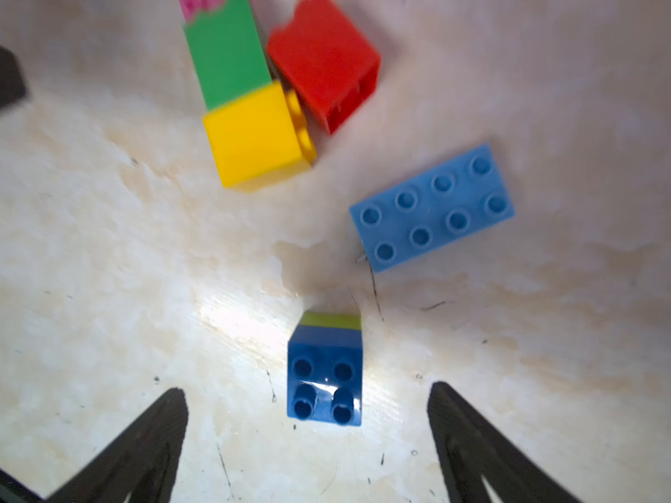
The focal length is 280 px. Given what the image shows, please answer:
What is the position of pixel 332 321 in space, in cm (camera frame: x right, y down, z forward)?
(-0.2, 3.3, 14.5)

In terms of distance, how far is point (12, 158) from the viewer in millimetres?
161

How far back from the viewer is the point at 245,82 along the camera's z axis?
0.388 feet

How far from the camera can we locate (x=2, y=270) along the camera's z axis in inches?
6.62

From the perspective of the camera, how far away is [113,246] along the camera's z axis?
6.35 inches

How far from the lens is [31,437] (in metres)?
0.178

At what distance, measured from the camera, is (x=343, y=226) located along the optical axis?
15.2 cm

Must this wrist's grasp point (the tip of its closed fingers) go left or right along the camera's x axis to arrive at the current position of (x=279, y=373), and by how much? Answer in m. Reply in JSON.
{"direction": "left", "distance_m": 0.023}

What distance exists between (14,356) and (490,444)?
276 mm

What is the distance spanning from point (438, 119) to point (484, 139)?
0.078 ft

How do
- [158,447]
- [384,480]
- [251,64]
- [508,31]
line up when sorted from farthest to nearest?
1. [384,480]
2. [508,31]
3. [251,64]
4. [158,447]

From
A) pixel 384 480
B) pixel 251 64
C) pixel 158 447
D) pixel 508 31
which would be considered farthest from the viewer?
pixel 384 480

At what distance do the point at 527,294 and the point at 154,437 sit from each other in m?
0.164

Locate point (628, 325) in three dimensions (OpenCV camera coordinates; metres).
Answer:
(0.135, 0.032, 0.148)

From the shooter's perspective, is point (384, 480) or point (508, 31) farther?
point (384, 480)

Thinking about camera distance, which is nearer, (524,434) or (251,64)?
(251,64)

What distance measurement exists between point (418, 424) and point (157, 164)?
20.0cm

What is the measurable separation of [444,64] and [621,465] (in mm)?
199

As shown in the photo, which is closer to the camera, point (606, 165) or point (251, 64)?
point (251, 64)

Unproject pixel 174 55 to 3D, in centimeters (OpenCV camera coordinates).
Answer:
(-9.2, -10.4, 14.9)

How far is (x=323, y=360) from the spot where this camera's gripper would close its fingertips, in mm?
21

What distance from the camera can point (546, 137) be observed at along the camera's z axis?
0.467 feet

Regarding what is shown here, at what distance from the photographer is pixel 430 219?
129 millimetres

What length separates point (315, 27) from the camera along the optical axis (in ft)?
0.376

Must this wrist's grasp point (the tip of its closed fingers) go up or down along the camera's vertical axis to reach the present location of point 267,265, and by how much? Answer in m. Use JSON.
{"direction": "up", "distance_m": 0.040}

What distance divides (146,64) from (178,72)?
22 millimetres

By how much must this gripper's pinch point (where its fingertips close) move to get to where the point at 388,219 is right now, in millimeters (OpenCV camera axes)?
(33, -61, 35)
